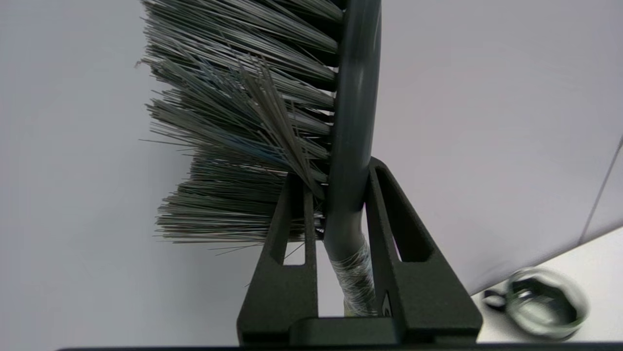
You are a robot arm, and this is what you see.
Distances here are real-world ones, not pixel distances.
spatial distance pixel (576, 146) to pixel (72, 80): 0.673 meters.
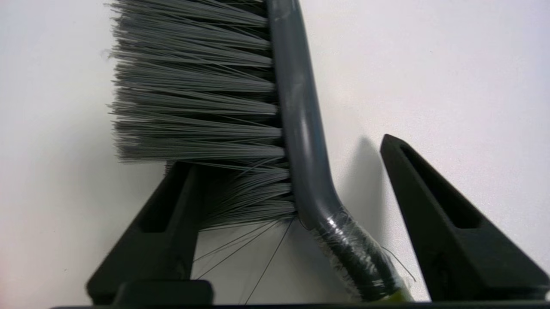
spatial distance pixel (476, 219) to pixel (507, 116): 0.088 meters.
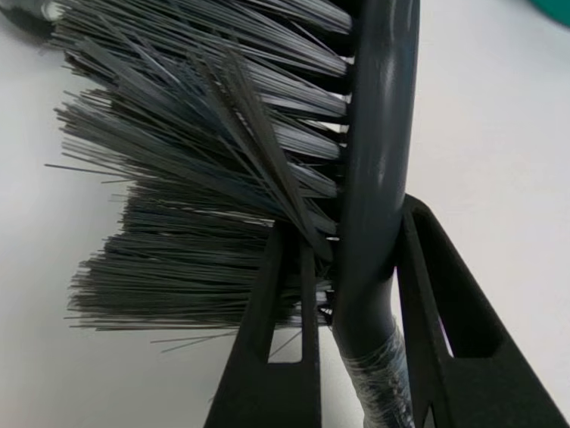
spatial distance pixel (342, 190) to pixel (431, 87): 0.190 meters.
